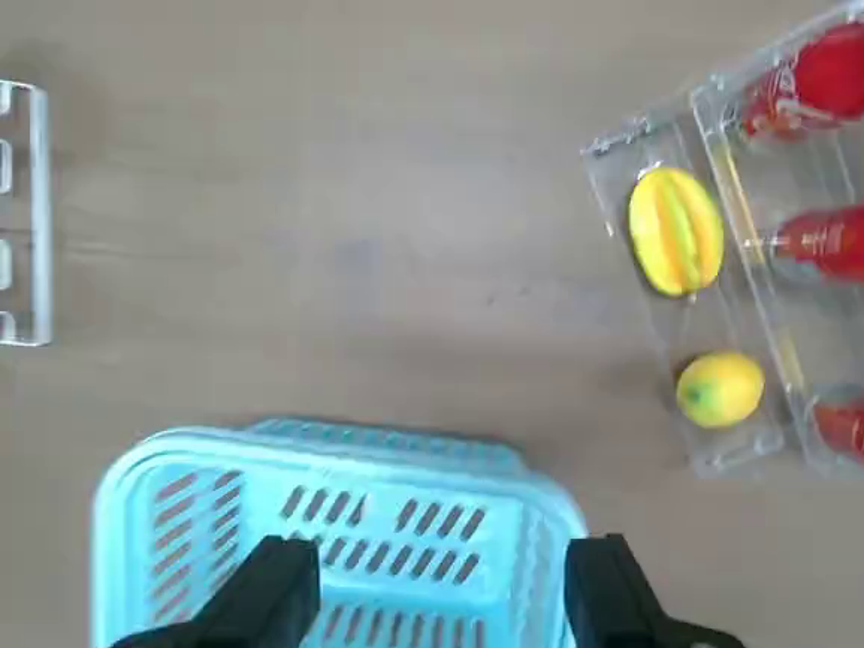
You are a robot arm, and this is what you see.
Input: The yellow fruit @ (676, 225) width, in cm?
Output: About 7.4 centimeters across.
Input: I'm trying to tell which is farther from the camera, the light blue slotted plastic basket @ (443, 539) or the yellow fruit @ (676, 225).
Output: The light blue slotted plastic basket.
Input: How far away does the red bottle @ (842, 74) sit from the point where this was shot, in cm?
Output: About 29.6 centimeters.
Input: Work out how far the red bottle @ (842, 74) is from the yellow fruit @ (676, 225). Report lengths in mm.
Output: About 163 millimeters.
